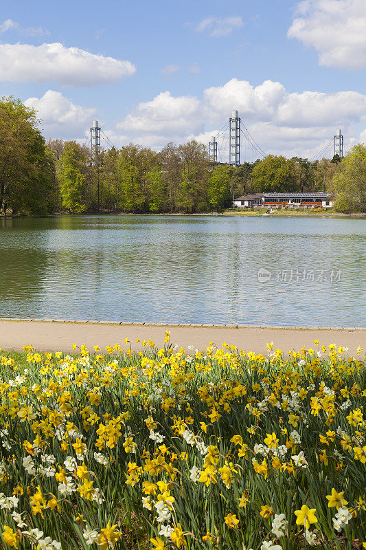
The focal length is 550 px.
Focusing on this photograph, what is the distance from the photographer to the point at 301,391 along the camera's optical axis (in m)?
4.25

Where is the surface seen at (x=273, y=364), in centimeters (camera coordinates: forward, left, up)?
(659, -108, -106)

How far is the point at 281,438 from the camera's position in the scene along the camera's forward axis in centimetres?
379

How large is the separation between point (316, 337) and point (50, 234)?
4057cm

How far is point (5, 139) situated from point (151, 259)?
1825 inches

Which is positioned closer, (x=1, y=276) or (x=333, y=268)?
(x=1, y=276)

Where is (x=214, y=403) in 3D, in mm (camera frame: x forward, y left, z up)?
(4199, -240, -978)

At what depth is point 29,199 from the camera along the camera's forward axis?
7800 centimetres

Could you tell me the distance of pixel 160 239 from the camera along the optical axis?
45.3 metres

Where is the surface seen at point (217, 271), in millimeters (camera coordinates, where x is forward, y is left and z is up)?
(23625, -1467, 132)

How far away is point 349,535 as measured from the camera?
2646 mm

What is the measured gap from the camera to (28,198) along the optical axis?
255 ft

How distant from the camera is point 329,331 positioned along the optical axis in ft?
33.2

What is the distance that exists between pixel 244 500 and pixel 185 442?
93 centimetres

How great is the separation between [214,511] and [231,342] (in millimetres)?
6305

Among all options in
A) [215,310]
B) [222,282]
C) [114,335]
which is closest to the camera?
[114,335]

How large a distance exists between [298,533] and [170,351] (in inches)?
161

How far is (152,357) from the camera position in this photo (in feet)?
23.9

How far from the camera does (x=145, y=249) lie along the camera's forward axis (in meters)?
35.4

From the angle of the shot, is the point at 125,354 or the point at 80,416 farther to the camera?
the point at 125,354

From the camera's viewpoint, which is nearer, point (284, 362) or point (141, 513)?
point (141, 513)

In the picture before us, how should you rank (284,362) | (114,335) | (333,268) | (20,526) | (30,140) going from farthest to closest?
(30,140) → (333,268) → (114,335) → (284,362) → (20,526)

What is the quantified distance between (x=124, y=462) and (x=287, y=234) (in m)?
54.2
